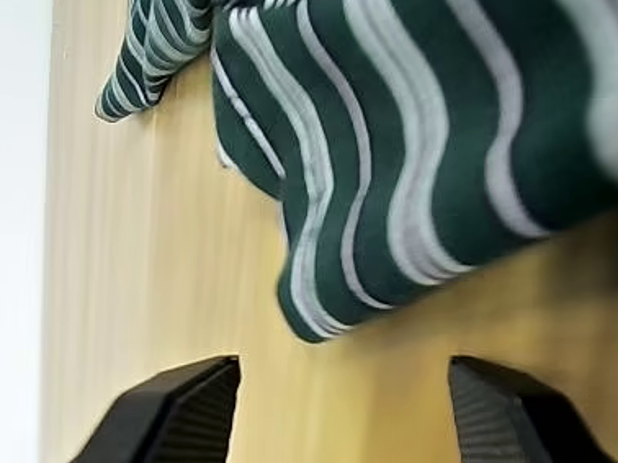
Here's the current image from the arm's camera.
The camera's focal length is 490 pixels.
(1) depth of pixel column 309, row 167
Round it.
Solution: 12 cm
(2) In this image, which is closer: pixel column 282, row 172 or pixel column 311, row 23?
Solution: Pixel column 311, row 23
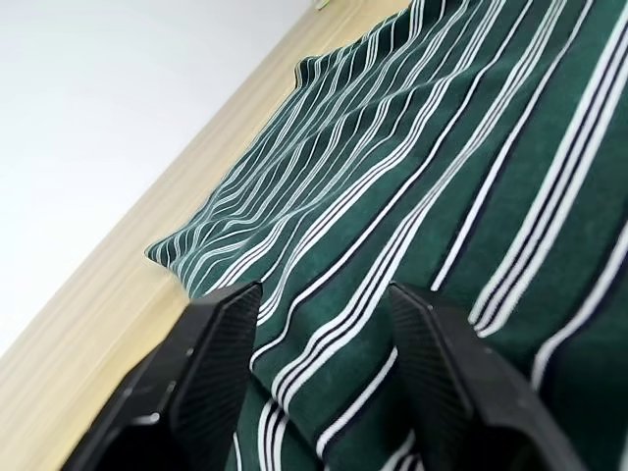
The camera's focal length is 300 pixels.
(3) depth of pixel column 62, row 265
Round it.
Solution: 55 cm
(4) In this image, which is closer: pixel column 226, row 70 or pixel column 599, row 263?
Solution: Pixel column 599, row 263
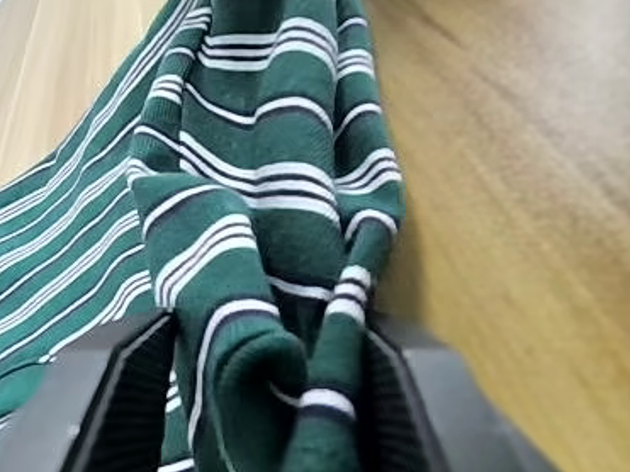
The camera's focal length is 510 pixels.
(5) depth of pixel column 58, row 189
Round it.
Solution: 24 cm
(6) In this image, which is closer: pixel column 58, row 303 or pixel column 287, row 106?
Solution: Pixel column 287, row 106
